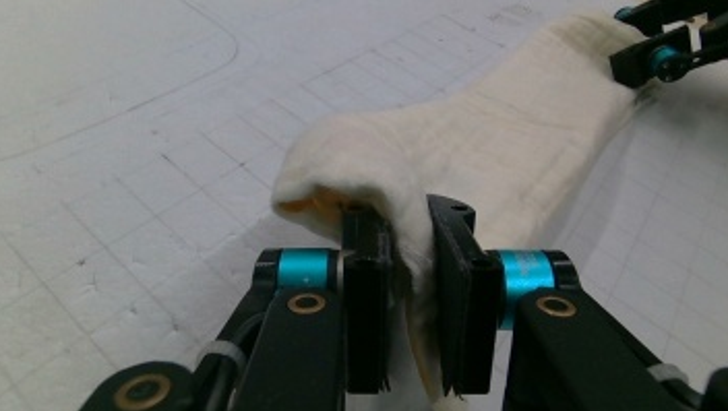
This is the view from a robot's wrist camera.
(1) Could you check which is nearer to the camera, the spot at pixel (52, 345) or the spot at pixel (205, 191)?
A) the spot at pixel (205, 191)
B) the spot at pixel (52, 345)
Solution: B
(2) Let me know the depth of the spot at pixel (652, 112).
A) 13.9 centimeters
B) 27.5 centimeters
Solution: B
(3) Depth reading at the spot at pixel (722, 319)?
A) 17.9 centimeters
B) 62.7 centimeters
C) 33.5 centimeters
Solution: A
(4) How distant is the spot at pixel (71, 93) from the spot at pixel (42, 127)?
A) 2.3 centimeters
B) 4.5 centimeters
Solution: A
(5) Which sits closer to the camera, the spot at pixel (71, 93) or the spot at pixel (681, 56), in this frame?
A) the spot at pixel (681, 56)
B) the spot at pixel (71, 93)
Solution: B
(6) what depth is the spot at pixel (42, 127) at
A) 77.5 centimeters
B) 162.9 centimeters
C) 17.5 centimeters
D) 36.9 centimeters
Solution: C
